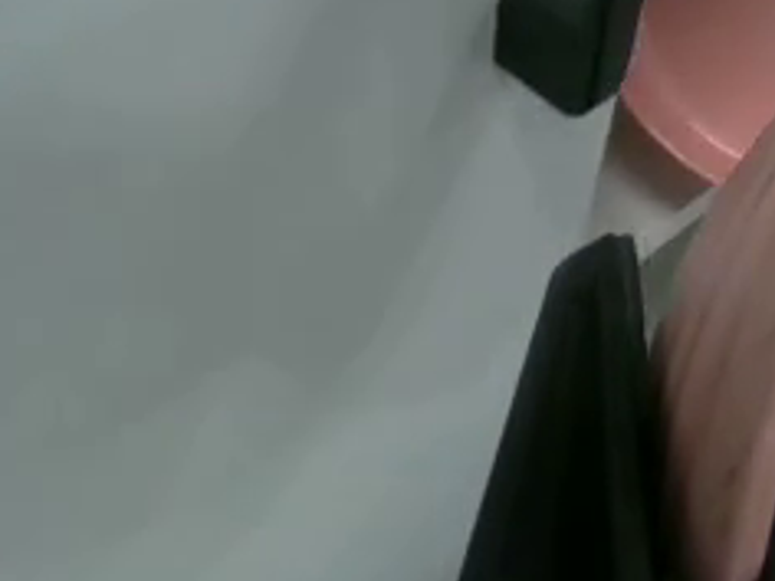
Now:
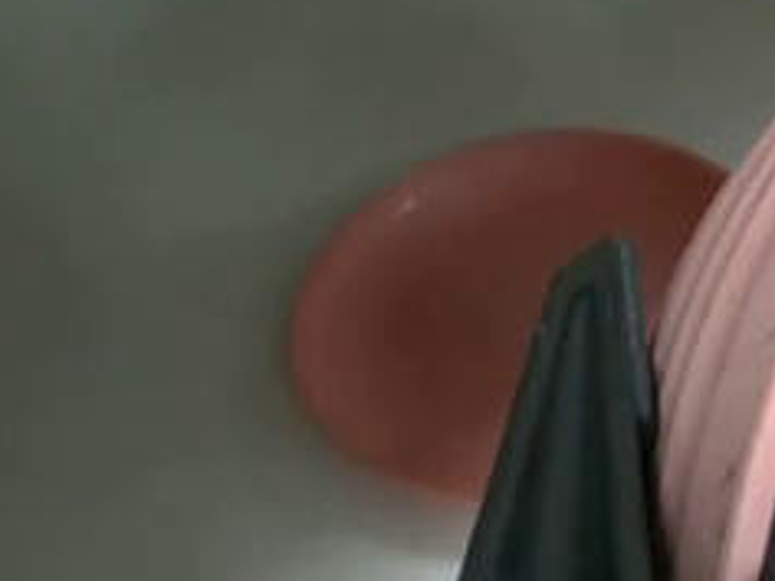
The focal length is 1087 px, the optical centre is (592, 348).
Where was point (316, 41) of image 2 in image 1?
out of view
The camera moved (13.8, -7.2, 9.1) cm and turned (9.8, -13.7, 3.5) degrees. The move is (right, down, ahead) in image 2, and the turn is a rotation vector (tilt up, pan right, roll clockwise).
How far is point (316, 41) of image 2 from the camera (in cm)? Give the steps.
In image 1: out of view, so can't triangulate
Depth: about 53.0 cm
